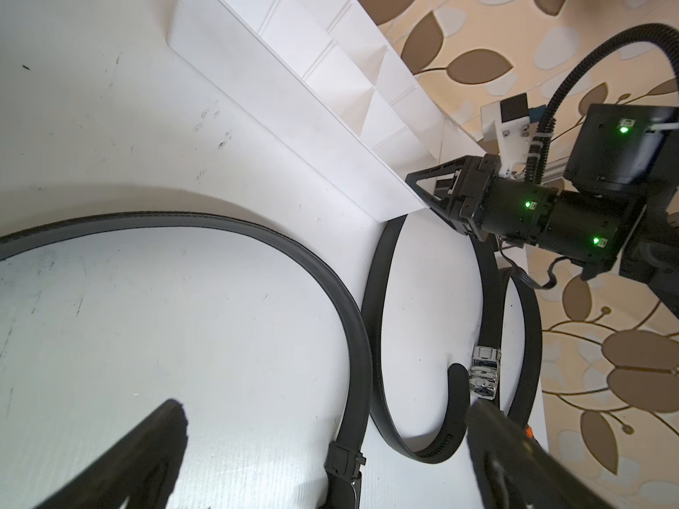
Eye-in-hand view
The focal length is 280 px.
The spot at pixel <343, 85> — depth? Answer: About 34.9 cm.
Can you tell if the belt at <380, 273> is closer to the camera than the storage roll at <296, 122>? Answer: Nope
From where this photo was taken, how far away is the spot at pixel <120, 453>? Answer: I'd say 6.7 cm.
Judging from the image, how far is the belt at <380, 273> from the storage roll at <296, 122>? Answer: About 19.3 cm.
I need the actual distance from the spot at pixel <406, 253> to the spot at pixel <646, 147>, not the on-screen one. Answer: Roughly 25.7 cm.
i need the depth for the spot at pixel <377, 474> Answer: 33.2 cm, roughly.
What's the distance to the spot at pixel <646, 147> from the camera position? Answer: Estimated at 22.8 cm.
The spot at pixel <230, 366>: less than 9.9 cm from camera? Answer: Nope
